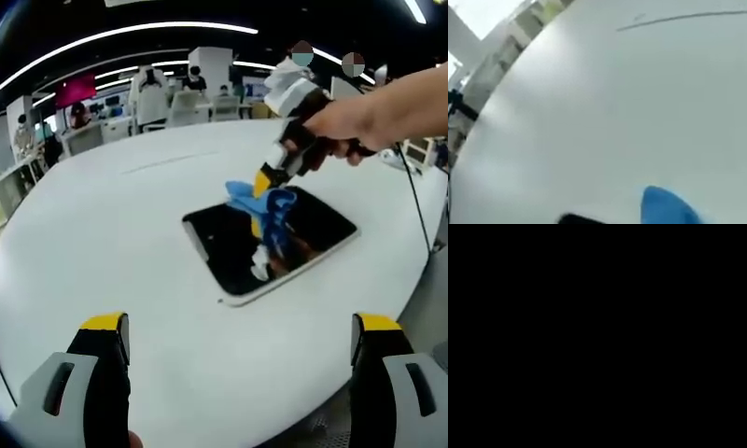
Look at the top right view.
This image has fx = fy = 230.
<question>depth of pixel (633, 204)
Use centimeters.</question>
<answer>I'd estimate 16.1 centimeters.</answer>
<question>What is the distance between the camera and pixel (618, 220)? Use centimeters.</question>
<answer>Somewhere near 16.0 centimeters.</answer>
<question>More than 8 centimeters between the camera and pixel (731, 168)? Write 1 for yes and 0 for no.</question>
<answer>1</answer>
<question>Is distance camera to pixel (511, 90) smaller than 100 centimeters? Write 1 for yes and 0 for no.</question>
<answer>1</answer>
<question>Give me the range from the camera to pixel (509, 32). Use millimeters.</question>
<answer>4341 millimeters, roughly.</answer>
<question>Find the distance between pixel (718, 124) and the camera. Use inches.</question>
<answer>The depth is 6.3 inches.</answer>
